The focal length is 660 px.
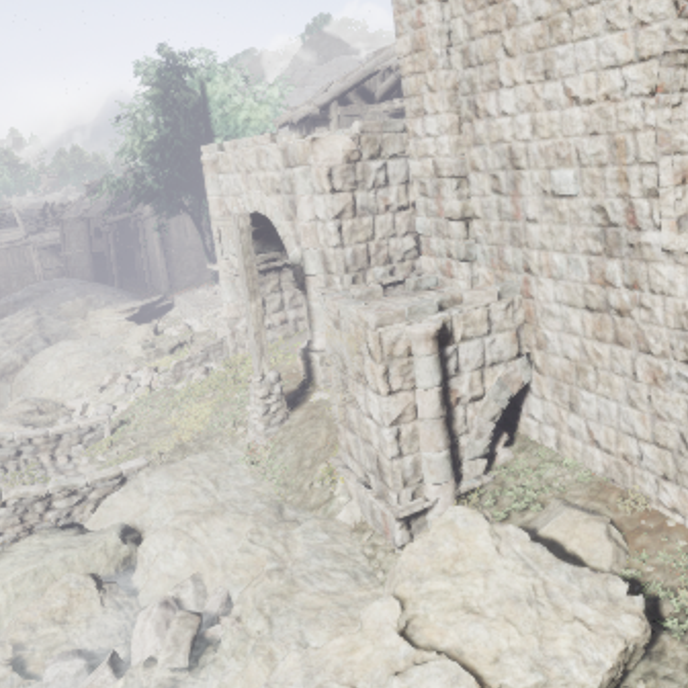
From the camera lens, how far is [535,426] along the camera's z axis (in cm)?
1087

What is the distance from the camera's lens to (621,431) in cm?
905

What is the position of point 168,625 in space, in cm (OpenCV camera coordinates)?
(-248, 407, 1072)

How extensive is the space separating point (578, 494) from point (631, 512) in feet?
2.81

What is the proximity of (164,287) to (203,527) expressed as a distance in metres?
33.0

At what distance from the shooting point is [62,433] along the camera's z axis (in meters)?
18.0

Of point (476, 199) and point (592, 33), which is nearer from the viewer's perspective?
point (592, 33)

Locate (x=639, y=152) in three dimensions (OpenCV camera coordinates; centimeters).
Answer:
(375, -243, 763)

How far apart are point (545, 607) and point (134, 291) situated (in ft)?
145

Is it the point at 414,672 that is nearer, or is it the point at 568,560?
the point at 414,672

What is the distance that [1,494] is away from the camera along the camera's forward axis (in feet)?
46.2

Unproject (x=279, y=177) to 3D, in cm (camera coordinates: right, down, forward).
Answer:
(-154, -425, 1642)

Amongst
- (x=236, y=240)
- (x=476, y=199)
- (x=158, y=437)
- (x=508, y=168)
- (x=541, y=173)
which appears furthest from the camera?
(x=158, y=437)

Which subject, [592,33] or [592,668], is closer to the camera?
[592,668]

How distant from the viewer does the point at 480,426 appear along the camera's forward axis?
10424 millimetres

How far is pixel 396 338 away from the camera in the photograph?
31.5 ft

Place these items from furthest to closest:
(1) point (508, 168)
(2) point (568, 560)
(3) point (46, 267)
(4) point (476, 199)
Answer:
(3) point (46, 267) > (4) point (476, 199) > (1) point (508, 168) > (2) point (568, 560)

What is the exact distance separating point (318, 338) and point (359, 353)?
19.6 ft

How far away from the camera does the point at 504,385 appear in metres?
10.5

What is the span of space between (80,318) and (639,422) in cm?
2847

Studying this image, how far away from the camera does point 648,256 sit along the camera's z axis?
7.95 m

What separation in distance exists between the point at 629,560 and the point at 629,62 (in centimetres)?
631

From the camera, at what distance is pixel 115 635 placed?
1128 centimetres
